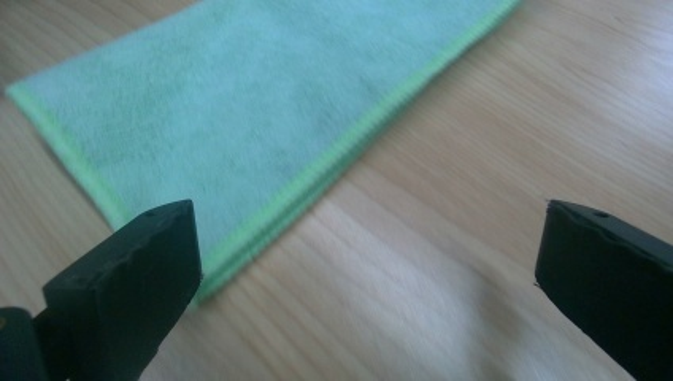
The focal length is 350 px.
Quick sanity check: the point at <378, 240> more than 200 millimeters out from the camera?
No
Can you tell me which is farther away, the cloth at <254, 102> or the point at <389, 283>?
The cloth at <254, 102>
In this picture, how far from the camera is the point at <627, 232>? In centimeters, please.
6.7 centimeters
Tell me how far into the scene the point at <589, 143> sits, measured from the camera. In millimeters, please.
137 millimeters
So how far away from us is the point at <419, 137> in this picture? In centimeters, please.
14.3 centimeters
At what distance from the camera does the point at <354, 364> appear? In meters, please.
0.104 meters
